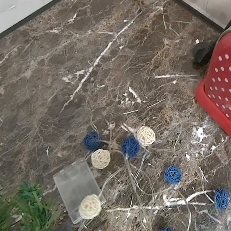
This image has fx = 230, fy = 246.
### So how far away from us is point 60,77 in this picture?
0.499 m

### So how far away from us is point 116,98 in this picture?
0.453 m

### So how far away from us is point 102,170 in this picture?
0.403 m

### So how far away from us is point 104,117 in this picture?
0.443 m

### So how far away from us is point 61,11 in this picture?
0.576 m

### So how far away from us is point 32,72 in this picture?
0.519 m

